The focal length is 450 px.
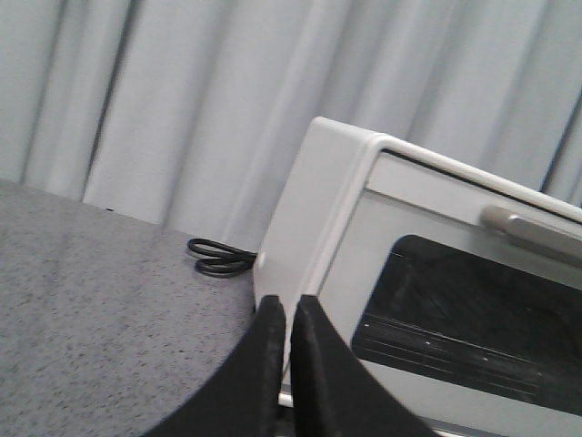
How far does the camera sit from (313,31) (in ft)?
1.834

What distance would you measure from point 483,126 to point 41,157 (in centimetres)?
58.6

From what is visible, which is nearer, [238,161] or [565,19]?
[238,161]

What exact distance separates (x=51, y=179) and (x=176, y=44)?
231mm

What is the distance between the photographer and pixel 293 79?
0.568 m

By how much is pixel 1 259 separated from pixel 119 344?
5.66 inches

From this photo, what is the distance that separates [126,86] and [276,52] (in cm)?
19.1

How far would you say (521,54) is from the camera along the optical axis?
615mm

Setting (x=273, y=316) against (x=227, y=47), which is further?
(x=227, y=47)

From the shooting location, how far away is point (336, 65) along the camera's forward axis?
60.6 cm

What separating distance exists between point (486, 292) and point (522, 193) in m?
0.069

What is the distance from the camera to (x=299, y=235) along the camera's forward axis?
0.330 metres

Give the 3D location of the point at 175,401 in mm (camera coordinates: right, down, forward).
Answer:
(-75, 130, 293)

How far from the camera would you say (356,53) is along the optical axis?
2.010 ft

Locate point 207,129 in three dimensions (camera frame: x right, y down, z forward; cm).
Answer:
(-11.0, -9.3, 59.1)

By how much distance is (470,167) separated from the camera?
0.270m

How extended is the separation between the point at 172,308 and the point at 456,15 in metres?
0.534

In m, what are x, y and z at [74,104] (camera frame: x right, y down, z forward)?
(-0.261, -0.115, 0.543)

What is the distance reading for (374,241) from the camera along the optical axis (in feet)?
0.887

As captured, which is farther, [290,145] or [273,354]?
[290,145]

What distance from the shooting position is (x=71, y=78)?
1.775 feet

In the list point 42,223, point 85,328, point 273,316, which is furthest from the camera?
point 42,223

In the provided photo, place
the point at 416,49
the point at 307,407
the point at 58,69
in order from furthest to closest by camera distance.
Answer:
the point at 416,49 > the point at 58,69 > the point at 307,407
